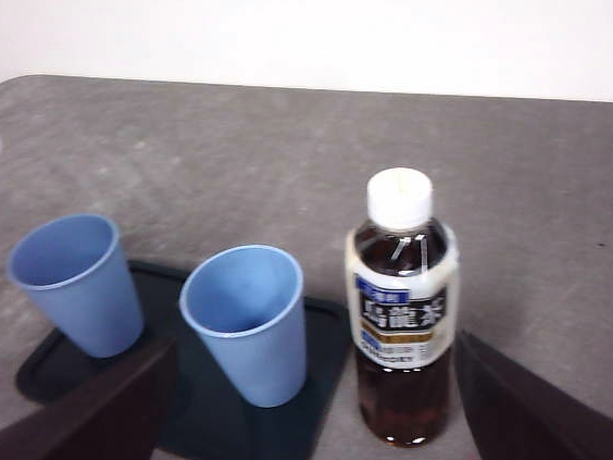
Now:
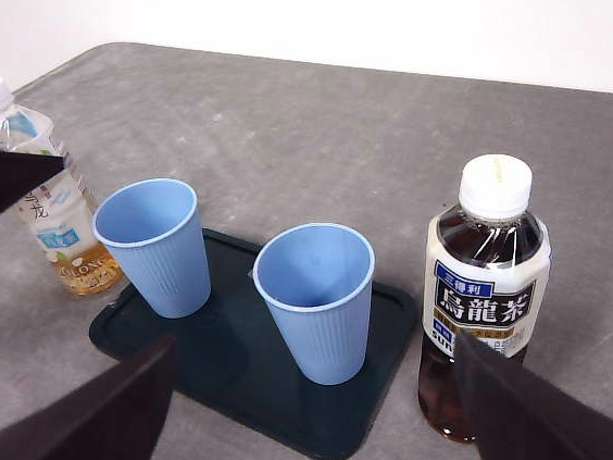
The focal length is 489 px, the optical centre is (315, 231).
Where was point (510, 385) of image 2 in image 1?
on the gripper
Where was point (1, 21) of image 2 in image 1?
out of view
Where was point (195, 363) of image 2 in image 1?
out of view
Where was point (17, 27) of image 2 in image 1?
out of view
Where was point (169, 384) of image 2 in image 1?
on the gripper
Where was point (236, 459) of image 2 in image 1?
out of view
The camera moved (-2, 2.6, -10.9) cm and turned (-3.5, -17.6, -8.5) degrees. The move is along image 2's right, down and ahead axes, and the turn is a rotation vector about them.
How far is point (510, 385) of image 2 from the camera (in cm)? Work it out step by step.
Same point in image 1: it moves with the camera, so can't triangulate
Depth ≈ 9.2 cm
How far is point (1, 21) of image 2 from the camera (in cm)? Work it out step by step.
Same point in image 1: out of view, so can't triangulate
Depth ≈ 104.0 cm
